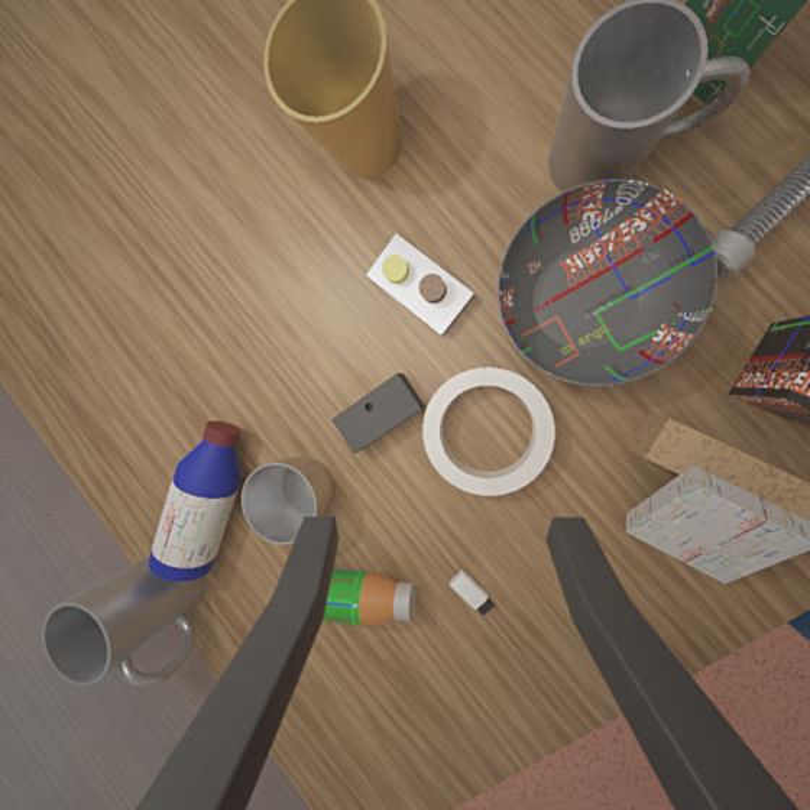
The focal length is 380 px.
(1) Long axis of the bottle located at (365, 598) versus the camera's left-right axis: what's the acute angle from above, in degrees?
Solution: 2°
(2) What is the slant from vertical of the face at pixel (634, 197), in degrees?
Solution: 13°
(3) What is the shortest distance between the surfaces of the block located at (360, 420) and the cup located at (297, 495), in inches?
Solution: 1.4in
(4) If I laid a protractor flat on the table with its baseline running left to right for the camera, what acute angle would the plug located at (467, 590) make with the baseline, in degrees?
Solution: 41°
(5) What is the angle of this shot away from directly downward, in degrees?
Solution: 13°
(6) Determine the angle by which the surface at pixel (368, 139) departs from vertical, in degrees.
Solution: 7°
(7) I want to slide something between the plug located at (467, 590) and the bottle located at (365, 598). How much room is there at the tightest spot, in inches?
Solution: 1.2in
